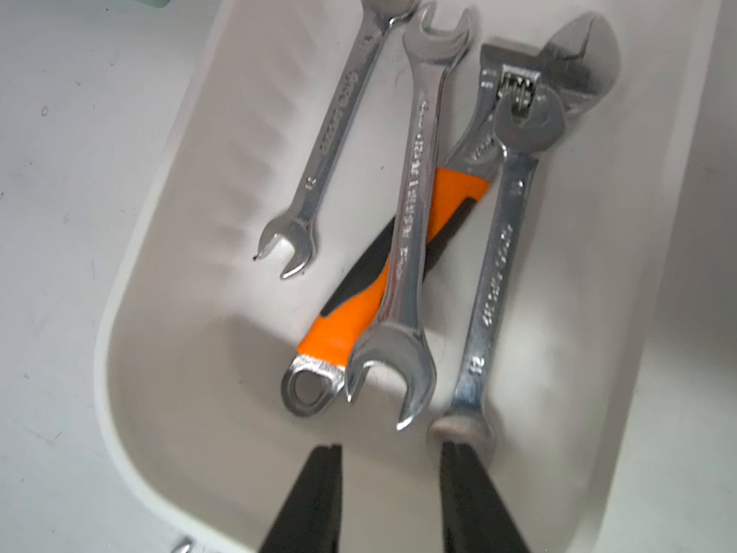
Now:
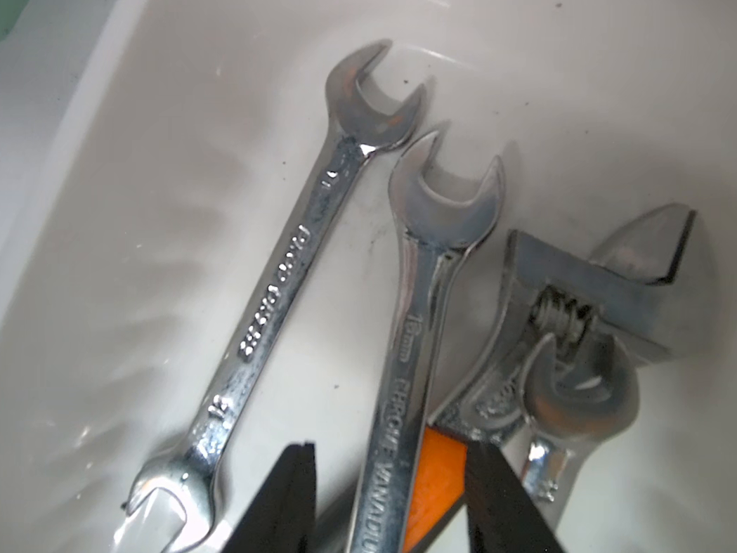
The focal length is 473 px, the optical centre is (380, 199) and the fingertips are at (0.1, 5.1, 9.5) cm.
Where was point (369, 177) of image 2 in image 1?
[390, 42]
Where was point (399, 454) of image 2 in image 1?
[421, 178]
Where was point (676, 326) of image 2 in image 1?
[590, 81]
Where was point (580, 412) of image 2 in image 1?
[532, 133]
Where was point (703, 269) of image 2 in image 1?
[604, 47]
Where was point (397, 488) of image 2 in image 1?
[421, 196]
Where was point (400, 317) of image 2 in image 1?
[416, 106]
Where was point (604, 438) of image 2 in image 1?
[549, 145]
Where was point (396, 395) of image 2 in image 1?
[416, 145]
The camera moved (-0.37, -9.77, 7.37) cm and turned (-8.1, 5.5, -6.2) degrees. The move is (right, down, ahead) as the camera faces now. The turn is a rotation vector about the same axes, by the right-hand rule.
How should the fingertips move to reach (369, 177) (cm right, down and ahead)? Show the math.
Match in image 1: (390, 42)
Lens distortion: small
Without the rotation = (390, 42) rotated by (8.1, -5.5, 6.2) degrees = (366, -37)
Parallax in y = -37 - 177 = -214 px
Pixels from centre = -37 - 199 = -236 px
Depth = (focal length * move down - pixels from centre * move ahead) / parallax = (473 * (-9.77) - (-236) * 7.37) / (-214) = (-4621.21 - (-1739.32)) / (-214) = -2881.89 / (-214) = 13.5 cm
Right of the camera = (x - centre x) * depth / focal length = (369 - 380) * 13.5 / 473 = -0.3 cm
Down from the camera = (y - centre y) * depth / focal length = (177 - 199) * 13.5 / 473 = -0.6 cm
From the fingertips = (right, down, depth) - fingertips = (-0.3, -0.6, 13.5) - (0.1, 5.1, 9.5) = (-0.4, -5.7, 4.0) cm
Would the fingertips close on that exact spot? no
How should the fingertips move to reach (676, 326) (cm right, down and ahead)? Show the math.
Match in image 1: (590, 81)
Lens distortion: small
Without the rotation = (590, 81) rotated by (8.1, -5.5, 6.2) degrees = (560, 35)
Parallax in y = 35 - 326 = -291 px
Pixels from centre = 35 - 199 = -164 px
Depth = (focal length * move down - pixels from centre * move ahead) / parallax = (473 * (-9.77) - (-164) * 7.37) / (-291) = (-4621.21 - (-1208.68)) / (-291) = -3412.53 / (-291) = 11.7 cm
Right of the camera ≈ 7.3 cm
Down from the camera ≈ 2.9 cm
From the fingertips = (right, down, depth) - fingertips = (7.3, 2.9, 11.7) - (0.1, 5.1, 9.5) = (7.2, -2.2, 2.2) cm
Would the fingertips close on that exact spot? no
